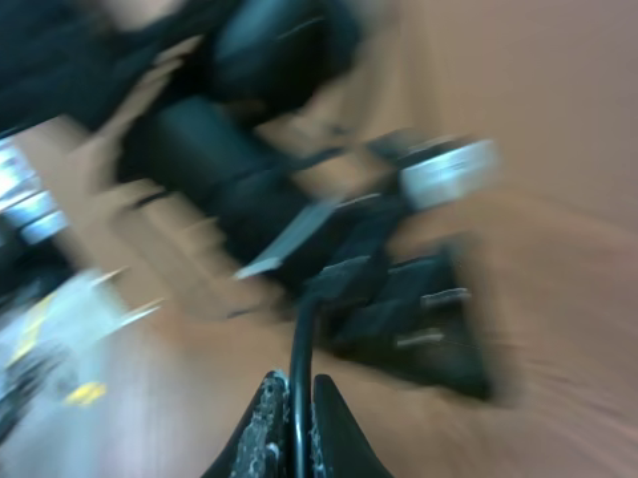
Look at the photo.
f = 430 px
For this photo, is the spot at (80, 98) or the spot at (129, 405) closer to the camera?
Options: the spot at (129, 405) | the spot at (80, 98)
the spot at (80, 98)
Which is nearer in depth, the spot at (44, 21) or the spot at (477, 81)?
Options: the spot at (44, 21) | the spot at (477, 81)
the spot at (44, 21)
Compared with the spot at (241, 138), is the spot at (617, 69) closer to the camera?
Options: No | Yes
No
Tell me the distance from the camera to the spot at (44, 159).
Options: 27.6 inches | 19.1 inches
27.6 inches
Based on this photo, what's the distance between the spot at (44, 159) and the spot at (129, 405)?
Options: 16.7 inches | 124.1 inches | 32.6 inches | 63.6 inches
16.7 inches
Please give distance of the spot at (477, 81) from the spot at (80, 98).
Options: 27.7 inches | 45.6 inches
27.7 inches
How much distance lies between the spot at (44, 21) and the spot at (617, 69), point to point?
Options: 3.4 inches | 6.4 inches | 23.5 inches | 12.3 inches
23.5 inches
